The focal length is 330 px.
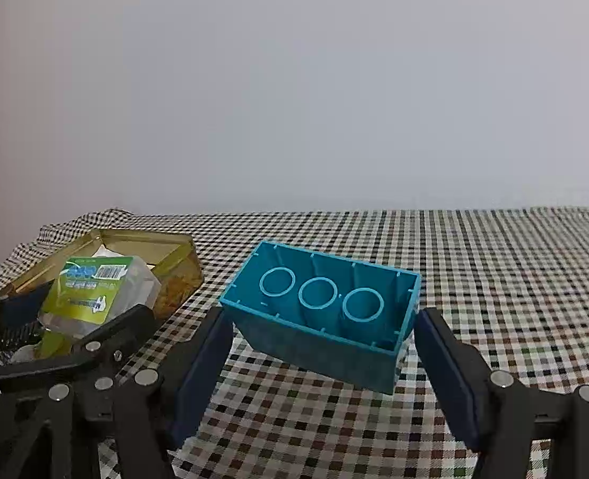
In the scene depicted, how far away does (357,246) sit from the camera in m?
0.424

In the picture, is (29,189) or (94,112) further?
(29,189)

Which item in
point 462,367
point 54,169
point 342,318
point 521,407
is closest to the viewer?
point 521,407

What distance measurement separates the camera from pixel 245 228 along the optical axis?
525 mm

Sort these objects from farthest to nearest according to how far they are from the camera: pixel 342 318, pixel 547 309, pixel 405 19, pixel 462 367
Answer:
1. pixel 405 19
2. pixel 547 309
3. pixel 342 318
4. pixel 462 367

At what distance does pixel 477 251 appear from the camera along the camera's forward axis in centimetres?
36.6

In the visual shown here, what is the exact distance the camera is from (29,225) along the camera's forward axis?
2.770 feet

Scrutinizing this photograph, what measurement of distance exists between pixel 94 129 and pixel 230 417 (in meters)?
0.641

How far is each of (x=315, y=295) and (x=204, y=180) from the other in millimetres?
486

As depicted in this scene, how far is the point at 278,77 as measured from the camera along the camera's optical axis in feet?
1.474

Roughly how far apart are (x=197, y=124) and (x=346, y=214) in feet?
0.948

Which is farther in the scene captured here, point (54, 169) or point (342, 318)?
point (54, 169)

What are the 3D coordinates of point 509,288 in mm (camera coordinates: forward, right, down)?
(297, 226, 54)

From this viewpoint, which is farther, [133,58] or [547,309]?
[133,58]

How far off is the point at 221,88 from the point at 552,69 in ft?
1.675

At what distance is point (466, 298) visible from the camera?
0.986 feet

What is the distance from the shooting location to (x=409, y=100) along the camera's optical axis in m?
0.412

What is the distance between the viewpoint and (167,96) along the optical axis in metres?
0.512

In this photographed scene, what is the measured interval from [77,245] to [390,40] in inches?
20.07

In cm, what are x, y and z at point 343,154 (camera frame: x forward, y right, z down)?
(47.5, 7.1, -12.5)

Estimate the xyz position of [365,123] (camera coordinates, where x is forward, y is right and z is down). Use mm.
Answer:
(445, 100, -164)

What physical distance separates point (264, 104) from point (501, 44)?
364 mm

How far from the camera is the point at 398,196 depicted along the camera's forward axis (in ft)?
1.568
